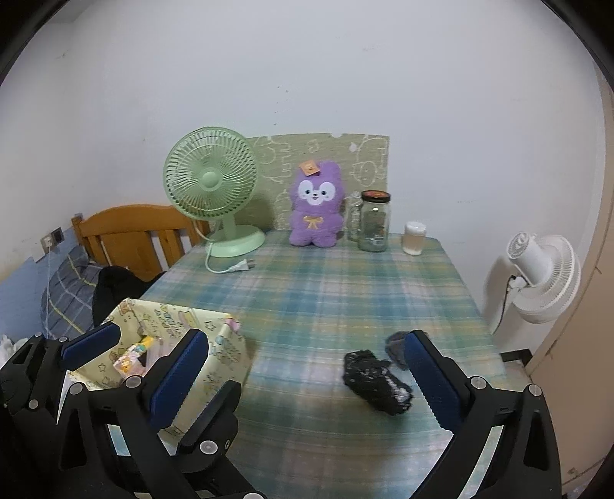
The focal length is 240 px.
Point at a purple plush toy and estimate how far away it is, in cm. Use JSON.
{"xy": [316, 196], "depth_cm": 55.6}
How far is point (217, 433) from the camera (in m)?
0.075
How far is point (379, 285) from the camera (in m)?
0.450
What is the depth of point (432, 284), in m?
0.438
